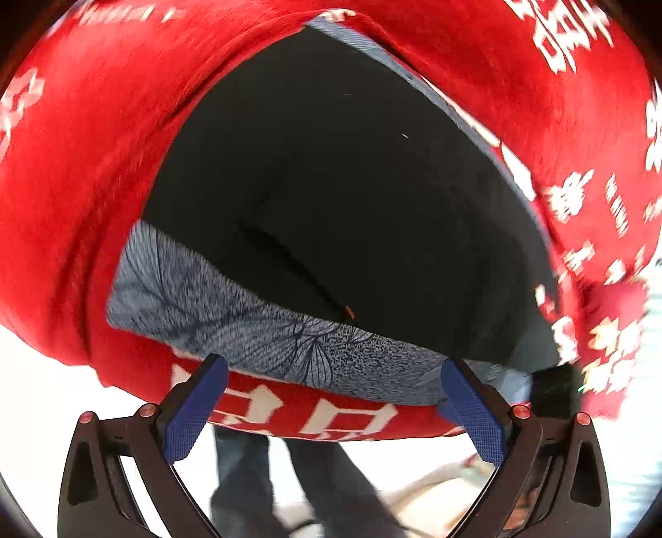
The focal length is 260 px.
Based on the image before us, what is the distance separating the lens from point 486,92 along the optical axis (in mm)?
261

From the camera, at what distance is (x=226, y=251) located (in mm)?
133

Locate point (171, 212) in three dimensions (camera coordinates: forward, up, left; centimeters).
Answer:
(11.9, 3.9, 8.9)

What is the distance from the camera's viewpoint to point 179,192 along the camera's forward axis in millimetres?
121

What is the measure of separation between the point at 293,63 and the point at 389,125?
104mm

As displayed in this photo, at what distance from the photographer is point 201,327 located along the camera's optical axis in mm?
129

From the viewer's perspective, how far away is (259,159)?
144 millimetres

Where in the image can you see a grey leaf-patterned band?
(257, 326)

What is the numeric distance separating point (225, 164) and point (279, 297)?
3.46 inches

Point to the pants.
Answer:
(352,186)

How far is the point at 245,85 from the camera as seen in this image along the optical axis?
0.139m

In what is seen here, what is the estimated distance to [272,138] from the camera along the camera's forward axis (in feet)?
0.487

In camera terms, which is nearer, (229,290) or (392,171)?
(229,290)

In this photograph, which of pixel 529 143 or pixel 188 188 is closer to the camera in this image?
pixel 188 188

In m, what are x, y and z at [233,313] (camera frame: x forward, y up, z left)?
(0.133, -0.017, 0.054)

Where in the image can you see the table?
(310, 418)

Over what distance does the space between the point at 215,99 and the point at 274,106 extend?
0.044 m

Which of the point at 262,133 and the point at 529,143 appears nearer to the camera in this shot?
the point at 262,133

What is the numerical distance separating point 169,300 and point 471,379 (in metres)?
0.152

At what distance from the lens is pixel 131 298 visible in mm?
111
